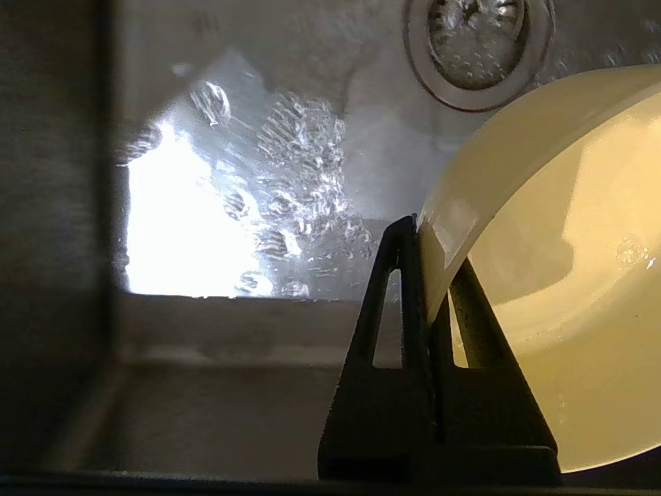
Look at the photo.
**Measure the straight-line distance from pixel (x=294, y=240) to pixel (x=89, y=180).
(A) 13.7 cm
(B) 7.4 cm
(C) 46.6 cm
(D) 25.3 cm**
A

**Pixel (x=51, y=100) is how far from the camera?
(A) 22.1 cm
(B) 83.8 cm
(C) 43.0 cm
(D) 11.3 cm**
A

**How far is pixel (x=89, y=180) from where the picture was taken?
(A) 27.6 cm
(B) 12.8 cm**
A

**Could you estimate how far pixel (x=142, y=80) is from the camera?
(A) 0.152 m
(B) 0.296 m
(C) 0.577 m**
B

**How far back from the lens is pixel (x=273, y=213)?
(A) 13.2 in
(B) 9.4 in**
A

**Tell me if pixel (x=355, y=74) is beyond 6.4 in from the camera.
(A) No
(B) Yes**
B

